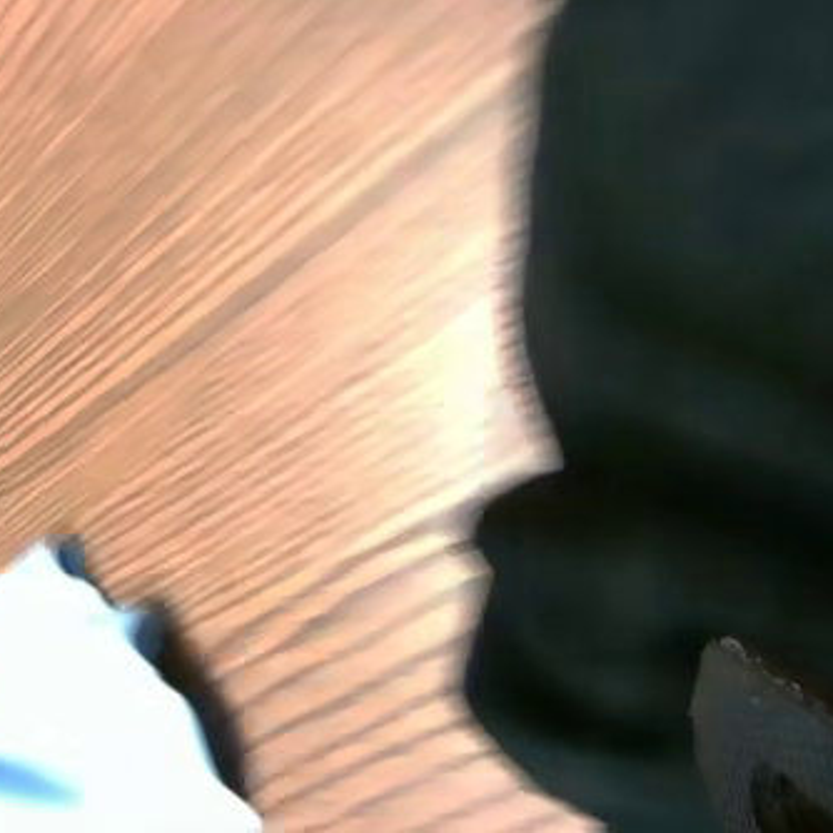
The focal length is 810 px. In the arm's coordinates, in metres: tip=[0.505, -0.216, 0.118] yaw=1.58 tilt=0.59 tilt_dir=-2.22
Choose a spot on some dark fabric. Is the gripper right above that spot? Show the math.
Dark fabric: pixel (826, 245)
Going straight down, the gripper lands at: (530, 503)
Offset right in the image: about 0.056 m
Offset up in the image: about 0.056 m
Image right, in the arm's axes = (cos(yaw), sin(yaw)) = (cos(1.58), sin(1.58)) = (-0.009, 1.000)
Image up, in the arm's axes = (-sin(yaw), cos(yaw)) = (-1.000, -0.009)
Move = offset right * image right + offset up * image up = 0.056 * (-0.009, 1.000) + 0.056 * (-1.000, -0.009) = (-0.057, 0.055) m
Goal = tip + move = (0.505, -0.216) + (-0.057, 0.055) = (0.448, -0.161) m
Length of the move = sqrt((-0.057)^2 + 0.055^2) = 0.079 m
Lined up (within 0.02 m)? 0.079 >= 0.02, so no
